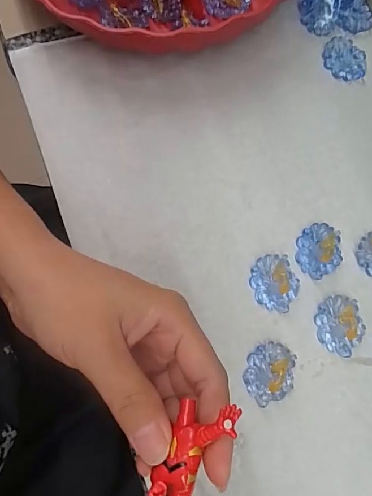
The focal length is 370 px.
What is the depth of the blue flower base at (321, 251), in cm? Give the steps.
Edge pixels: (318, 222), (318, 280)
Real size: about 3.9 cm
Size in pixels = 280 - 222 = 58 px
Depth = focal length * real size / size in pixels = 370 * 3.9 / 58 = 24.9 cm
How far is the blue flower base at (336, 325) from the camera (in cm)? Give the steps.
Edge pixels: (341, 294), (341, 356)
Real size: about 4.0 cm
Size in pixels = 356 - 294 = 62 px
Depth = focal length * real size / size in pixels = 370 * 4.0 / 62 = 23.9 cm
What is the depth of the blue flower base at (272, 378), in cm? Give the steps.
Edge pixels: (267, 341), (266, 406)
Real size: about 4.1 cm
Size in pixels = sqrt((267 - 266)^2 + (406 - 341)^2) = 65 px
Depth = focal length * real size / size in pixels = 370 * 4.1 / 65 = 23.3 cm
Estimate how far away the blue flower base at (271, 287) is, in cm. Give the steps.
Edge pixels: (277, 254), (277, 312)
Real size: about 3.9 cm
Size in pixels = 312 - 254 = 58 px
Depth = focal length * real size / size in pixels = 370 * 3.9 / 58 = 24.9 cm
